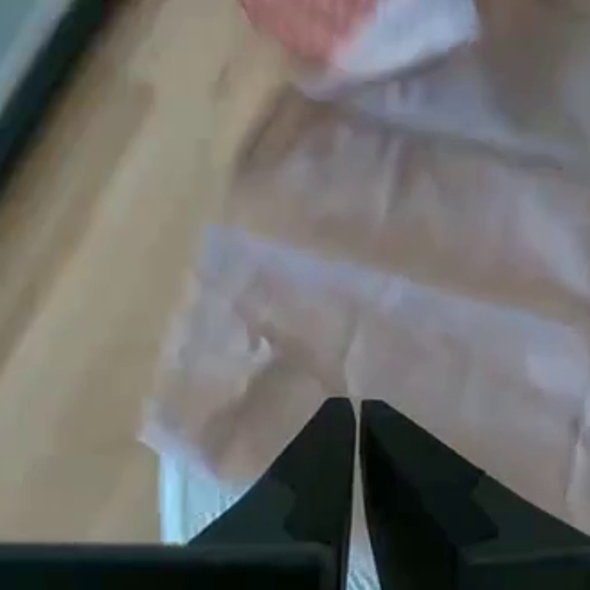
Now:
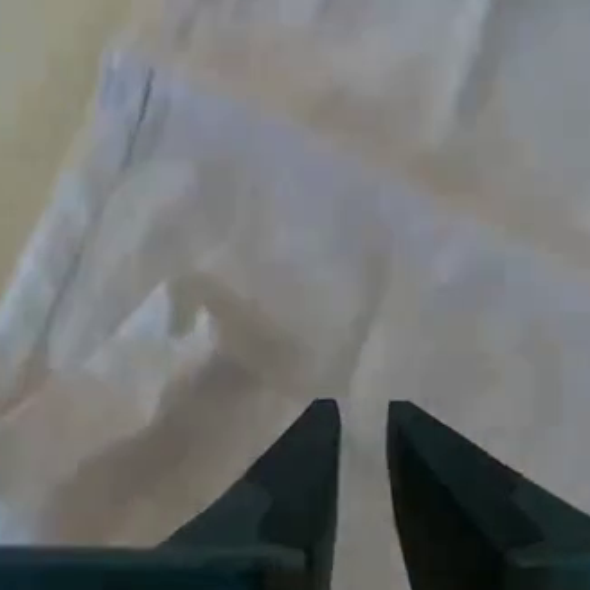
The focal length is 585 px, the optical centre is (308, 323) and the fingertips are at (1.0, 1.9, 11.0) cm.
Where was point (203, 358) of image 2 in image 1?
[267, 361]
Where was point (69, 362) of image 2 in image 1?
[201, 367]
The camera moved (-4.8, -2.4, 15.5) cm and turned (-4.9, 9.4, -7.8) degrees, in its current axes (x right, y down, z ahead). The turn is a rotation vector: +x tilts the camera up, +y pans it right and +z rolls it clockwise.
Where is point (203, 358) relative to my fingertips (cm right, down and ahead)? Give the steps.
Match in image 1: (267, 361)
Lens distortion: small
Without the rotation = (267, 361) rotated by (4.9, -9.4, 7.8) degrees = (167, 299)
Shift in y = 299 − 358 = -59 px
Pixels from centre = 299 − 323 = -24 px
Depth = (focal length × move down − pixels from centre × move ahead) ÷ shift = (585 × (-2.4) − (-24) × 15.5) ÷ (-59) = (-1404 − (-372)) ÷ (-59) = -1032 ÷ (-59) = 17.5 cm
Right of the camera = (x − centre x) × depth ÷ focal length = (203 − 308) × 17.5 ÷ 585 = -3.1 cm
Down from the camera = (y − centre y) × depth ÷ focal length = (358 − 323) × 17.5 ÷ 585 = 1.0 cm
From the fingertips = (right, down, depth) − fingertips = (-3.1, 1.0, 17.5) − (1.0, 1.9, 11.0) = (-4.1, -0.9, 6.5) cm
Would closing now pinch that exact spot? no
